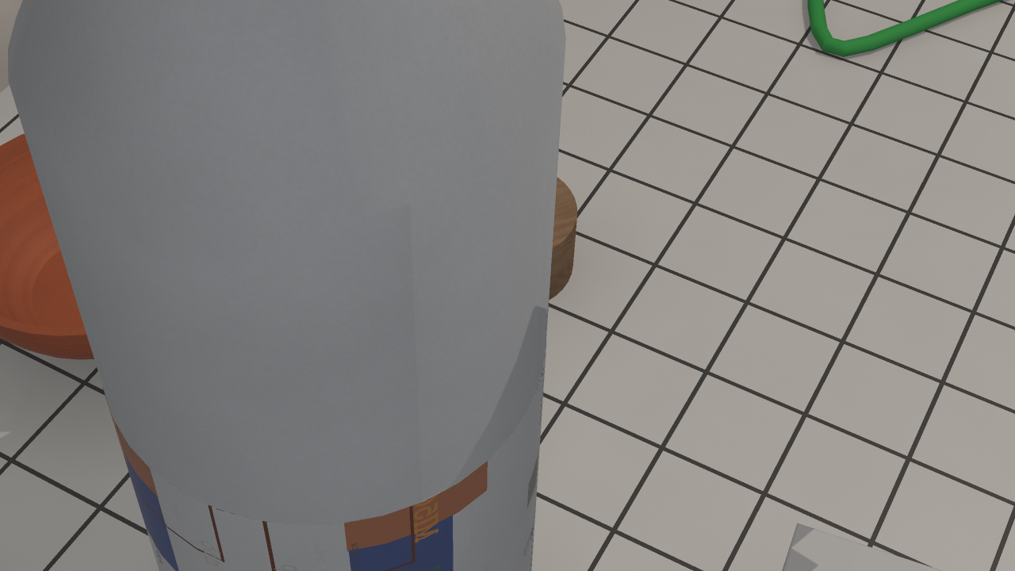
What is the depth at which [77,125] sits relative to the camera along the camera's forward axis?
20.8 cm

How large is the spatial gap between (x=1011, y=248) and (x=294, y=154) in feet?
1.265

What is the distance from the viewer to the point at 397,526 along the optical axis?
0.881 feet

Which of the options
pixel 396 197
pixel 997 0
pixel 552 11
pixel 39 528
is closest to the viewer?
pixel 396 197

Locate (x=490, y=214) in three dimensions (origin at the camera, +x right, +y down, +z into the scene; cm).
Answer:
(-0.3, -1.1, 22.2)

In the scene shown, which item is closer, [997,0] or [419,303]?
[419,303]

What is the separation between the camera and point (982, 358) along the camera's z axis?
19.29 inches

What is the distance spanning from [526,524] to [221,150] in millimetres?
142

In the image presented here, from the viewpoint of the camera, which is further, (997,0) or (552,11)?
(997,0)

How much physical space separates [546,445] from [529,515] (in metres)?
0.146

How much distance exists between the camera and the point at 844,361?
0.488m

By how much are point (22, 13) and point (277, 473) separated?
3.39 inches

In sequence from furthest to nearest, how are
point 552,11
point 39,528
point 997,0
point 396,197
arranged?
point 997,0
point 39,528
point 552,11
point 396,197

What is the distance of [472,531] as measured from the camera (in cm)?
28.6

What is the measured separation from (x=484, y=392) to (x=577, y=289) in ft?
0.830

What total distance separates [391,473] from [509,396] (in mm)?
26

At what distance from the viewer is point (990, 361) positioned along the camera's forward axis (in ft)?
1.605

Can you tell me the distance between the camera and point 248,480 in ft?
0.831

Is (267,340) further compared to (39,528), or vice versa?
(39,528)

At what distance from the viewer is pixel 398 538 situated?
0.272m

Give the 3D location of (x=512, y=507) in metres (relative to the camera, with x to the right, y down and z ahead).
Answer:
(0.001, 0.045, 0.298)

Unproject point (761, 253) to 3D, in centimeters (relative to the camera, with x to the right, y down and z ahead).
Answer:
(9.1, -1.1, 52.0)

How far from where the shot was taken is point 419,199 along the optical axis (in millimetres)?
208
